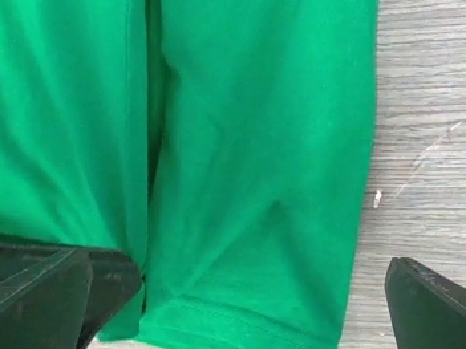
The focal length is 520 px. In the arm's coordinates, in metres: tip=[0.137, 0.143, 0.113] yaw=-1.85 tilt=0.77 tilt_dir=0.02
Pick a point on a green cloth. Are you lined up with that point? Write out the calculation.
Green cloth: at (161, 49)
Going straight down, the gripper lands at: (294, 221)
Error right in the image ~ -0.064 m
Error up in the image ~ 0.077 m
Image right, in the arm's axes = (cos(yaw), sin(yaw)) = (cos(-1.85), sin(-1.85)) = (-0.276, -0.961)
Image up, in the arm's axes = (-sin(yaw), cos(yaw)) = (0.961, -0.276)
Move = error right * image right + error up * image up = -0.064 * (-0.276, -0.961) + 0.077 * (0.961, -0.276) = (0.092, 0.040) m
Goal = tip + move = (0.137, 0.143) + (0.092, 0.040) = (0.229, 0.183) m
Distance to move = sqrt(0.092**2 + 0.040**2) = 0.100 m
Lined up (within 0.02 m)? 0.100 >= 0.02, so no
